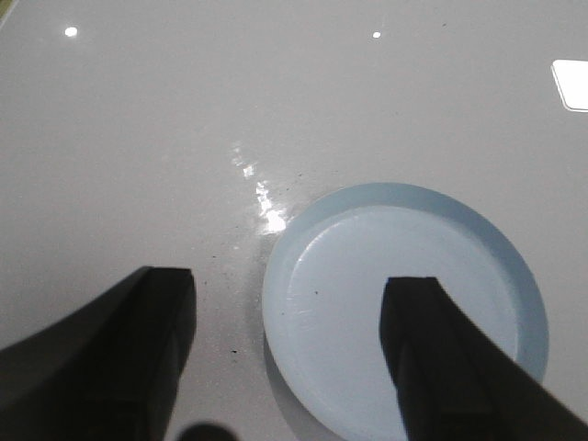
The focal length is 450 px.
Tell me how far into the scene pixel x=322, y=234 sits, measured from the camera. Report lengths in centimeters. Close to 34.6 cm.
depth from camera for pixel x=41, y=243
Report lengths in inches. That's 13.4 in.
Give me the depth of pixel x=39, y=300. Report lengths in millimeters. Pixel x=39, y=300 sits about 316 mm away.
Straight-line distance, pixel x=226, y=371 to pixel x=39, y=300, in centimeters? The distance is about 14.2 cm.
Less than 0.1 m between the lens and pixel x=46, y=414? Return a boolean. true
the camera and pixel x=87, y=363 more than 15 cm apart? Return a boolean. false
